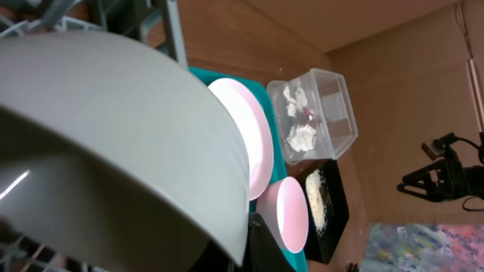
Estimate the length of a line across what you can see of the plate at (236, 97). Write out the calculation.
True size ~ 18.3 cm
Edge pixels: (228, 78), (267, 184)
Size in pixels = sqrt((267 - 228)**2 + (184 - 78)**2) = 113 px
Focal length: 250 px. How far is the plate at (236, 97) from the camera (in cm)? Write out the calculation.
Depth = focal length * true size / size in pixels = 250 * 18.3 / 113 = 40.5 cm
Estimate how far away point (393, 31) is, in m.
0.946
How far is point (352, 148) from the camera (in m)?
1.093
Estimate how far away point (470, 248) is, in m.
0.933
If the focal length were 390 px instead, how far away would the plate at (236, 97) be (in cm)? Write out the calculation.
Depth = focal length * true size / size in pixels = 390 * 18.3 / 113 = 63.2 cm
